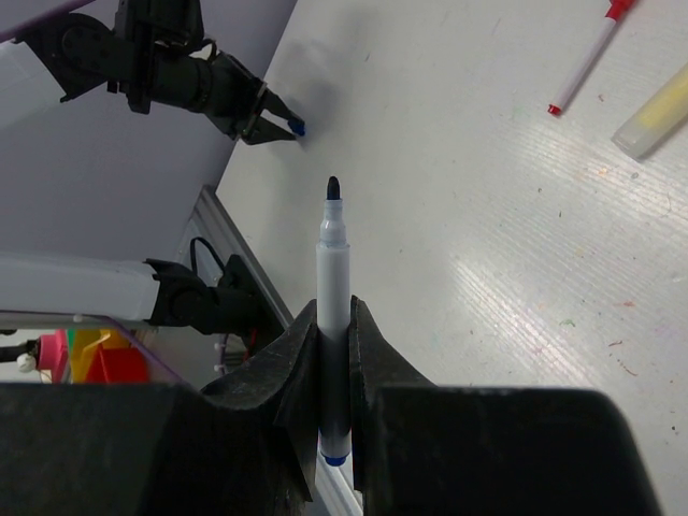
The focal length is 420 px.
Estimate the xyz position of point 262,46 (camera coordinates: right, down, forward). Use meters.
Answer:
(-0.145, -0.340, 0.682)

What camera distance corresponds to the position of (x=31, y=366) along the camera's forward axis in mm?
1269

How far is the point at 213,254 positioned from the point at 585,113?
570 mm

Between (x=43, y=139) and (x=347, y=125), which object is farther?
(x=43, y=139)

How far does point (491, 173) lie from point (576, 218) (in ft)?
0.271

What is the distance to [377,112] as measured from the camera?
472mm

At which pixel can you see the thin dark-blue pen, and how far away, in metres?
(333, 269), 0.108 metres

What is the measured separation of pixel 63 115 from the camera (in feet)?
1.955

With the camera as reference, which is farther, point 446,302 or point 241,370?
point 446,302

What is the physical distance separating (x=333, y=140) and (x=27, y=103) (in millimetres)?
304

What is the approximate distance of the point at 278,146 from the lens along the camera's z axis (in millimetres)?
613

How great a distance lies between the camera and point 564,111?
323 millimetres

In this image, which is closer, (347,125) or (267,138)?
(347,125)

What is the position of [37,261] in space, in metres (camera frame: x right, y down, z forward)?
(-0.307, 0.006, 0.406)

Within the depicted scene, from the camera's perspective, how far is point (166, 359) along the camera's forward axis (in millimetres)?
806

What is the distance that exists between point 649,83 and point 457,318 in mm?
221

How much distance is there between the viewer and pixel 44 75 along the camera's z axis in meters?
0.357

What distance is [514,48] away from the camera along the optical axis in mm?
360
